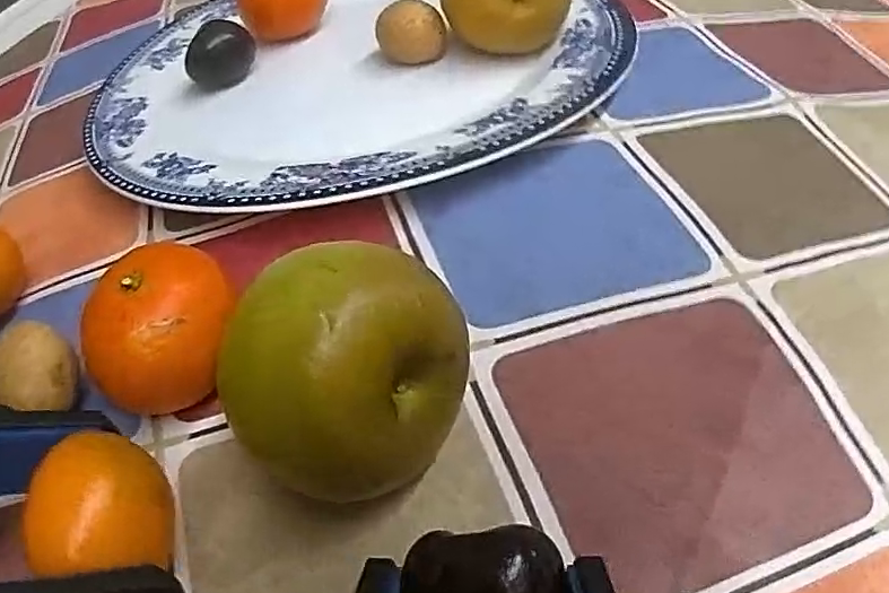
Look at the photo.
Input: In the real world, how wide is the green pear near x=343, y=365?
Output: 4.6 centimetres.
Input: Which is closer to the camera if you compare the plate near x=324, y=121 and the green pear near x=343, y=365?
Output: The green pear.
